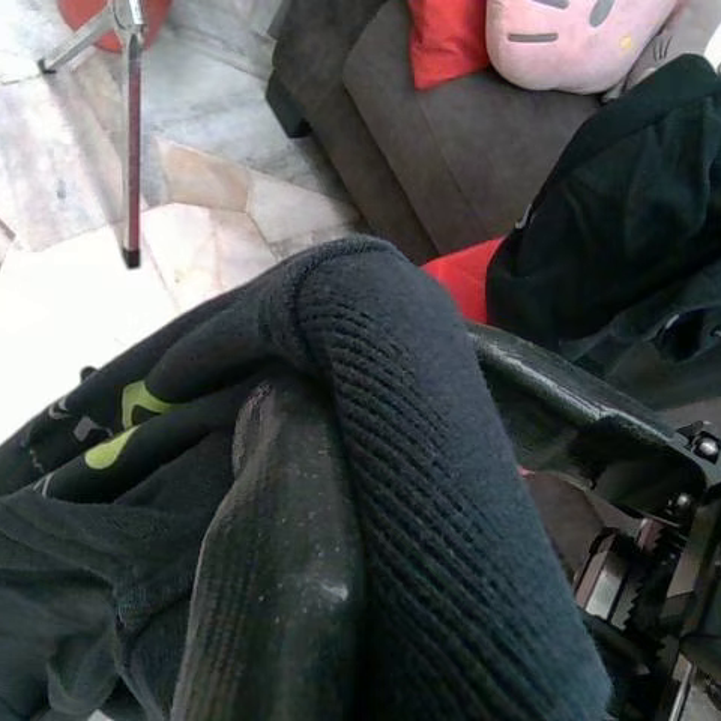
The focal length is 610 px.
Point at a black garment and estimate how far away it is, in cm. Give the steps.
Position in the image: (643, 241)
Opposite edges: (631, 90), (631, 346)
Size in pixels = 346 − 90 = 256 px
True size ≈ 20.5 cm
Depth = focal length × true size ÷ size in pixels = 610 × 20.5 ÷ 256 = 48.8 cm
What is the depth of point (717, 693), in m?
0.109
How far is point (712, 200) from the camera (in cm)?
43.4
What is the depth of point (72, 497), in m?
0.132
